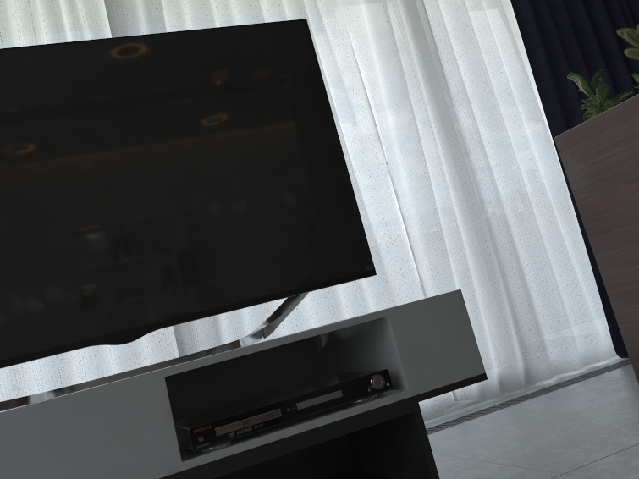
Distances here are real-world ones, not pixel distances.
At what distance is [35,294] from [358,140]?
204 cm

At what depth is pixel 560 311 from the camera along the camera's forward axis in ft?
11.7

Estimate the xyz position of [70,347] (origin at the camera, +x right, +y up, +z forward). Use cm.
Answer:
(-52, -22, 161)

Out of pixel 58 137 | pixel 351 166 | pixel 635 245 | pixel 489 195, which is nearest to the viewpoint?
pixel 58 137

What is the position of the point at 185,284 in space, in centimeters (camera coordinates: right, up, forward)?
(-30, -10, 172)

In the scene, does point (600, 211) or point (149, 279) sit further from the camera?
point (600, 211)

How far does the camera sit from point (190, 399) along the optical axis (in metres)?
1.93

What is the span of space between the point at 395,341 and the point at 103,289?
2.11 feet

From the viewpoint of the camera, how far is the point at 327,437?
5.09 ft

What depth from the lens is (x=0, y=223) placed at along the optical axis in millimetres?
1615

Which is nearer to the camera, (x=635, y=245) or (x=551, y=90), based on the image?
(x=635, y=245)

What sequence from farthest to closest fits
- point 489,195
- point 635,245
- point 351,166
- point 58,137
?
point 489,195, point 351,166, point 635,245, point 58,137

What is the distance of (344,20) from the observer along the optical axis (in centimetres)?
353

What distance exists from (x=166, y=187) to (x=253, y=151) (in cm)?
23

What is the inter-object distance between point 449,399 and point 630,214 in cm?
117

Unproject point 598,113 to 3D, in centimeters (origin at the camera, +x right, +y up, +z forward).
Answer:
(103, 46, 271)

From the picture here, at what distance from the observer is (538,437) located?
96.1 inches

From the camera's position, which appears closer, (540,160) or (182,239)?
(182,239)

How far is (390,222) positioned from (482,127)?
0.76 m

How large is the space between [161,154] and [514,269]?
2233 millimetres

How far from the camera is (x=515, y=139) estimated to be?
3.74 metres

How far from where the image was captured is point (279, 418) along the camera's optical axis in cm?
153

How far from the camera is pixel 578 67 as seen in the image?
152 inches
